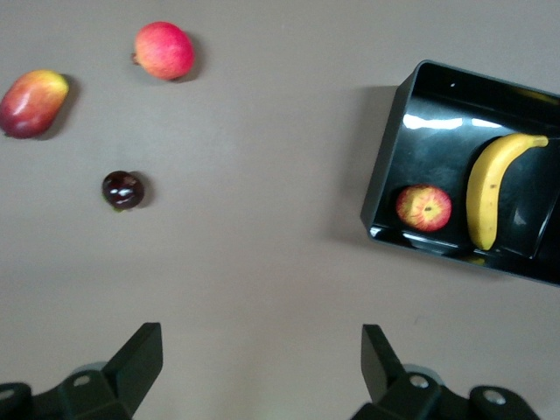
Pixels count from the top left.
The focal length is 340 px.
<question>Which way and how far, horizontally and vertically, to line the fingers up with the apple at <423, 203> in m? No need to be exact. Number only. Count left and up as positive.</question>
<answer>-0.21, 0.05</answer>
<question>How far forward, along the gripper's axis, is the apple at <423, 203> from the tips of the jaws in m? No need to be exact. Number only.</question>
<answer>0.33</answer>
